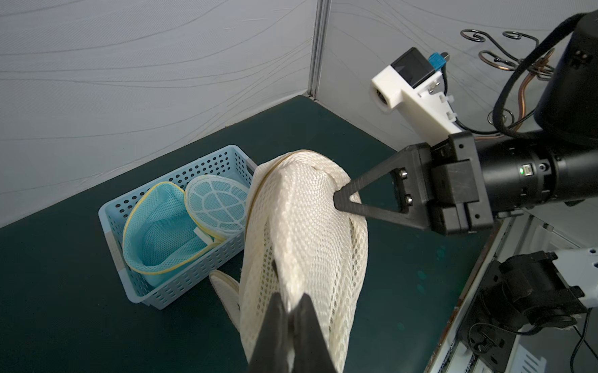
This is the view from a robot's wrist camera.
Input: How far away does the surface at (508, 278) sit from the point where this was shot? [mm] Format: JSON
Output: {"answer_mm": 382}
Input: Does the camera see the surface at (37, 221) at a greater distance than the surface at (278, 349)? Format: JSON
Output: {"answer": true}
Input: Given the surface at (489, 320) and the surface at (380, 34), return the one farther from the camera. Format: JSON
Output: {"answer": "surface at (380, 34)"}
